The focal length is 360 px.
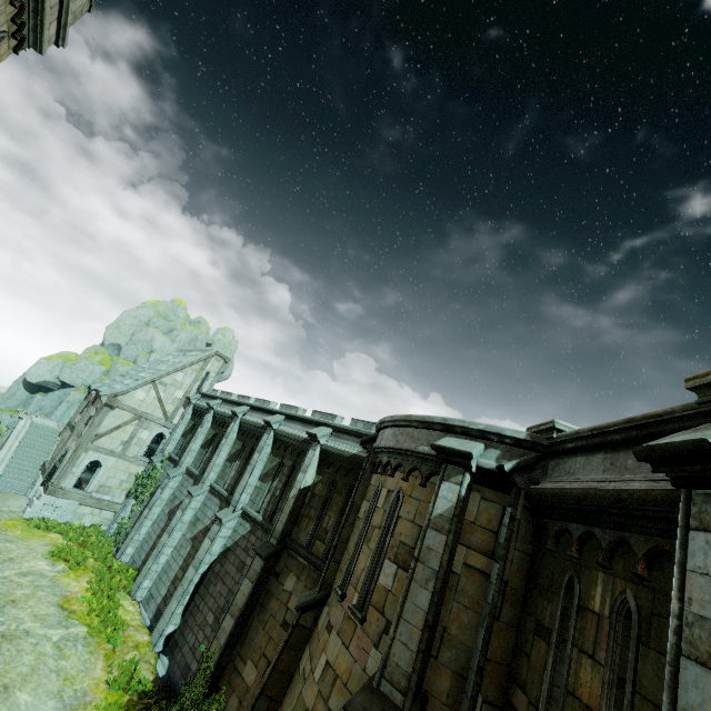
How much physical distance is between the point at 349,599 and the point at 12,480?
26.5 meters

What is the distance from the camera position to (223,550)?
14.9m

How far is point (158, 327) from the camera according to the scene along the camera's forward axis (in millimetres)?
39500

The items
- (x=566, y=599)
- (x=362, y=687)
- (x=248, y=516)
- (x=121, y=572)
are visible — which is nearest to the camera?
(x=566, y=599)

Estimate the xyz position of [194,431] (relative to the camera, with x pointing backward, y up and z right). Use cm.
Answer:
(-2314, -495, -1045)

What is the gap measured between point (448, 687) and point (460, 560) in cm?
176

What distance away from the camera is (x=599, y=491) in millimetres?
4363

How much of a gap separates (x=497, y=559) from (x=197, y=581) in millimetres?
13429

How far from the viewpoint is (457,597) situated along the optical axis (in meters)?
6.04

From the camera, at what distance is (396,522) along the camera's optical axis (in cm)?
759

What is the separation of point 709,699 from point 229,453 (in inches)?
753

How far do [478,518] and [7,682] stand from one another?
43.7 ft

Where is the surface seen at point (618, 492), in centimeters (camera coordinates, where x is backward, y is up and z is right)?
(-406, -157, 300)

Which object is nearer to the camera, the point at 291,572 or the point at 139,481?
the point at 291,572

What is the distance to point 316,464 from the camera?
14.0 meters

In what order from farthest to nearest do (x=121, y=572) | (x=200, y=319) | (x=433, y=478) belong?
(x=200, y=319)
(x=121, y=572)
(x=433, y=478)

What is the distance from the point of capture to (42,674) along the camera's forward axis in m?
10.3

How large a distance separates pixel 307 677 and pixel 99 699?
26.7 feet

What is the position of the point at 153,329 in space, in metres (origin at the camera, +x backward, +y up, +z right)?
(-38.47, 2.83, -21.82)

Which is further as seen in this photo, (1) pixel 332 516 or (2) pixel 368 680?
(1) pixel 332 516

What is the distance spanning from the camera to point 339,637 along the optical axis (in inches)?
288

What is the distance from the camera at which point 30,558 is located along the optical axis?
1595 centimetres

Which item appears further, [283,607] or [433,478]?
[283,607]
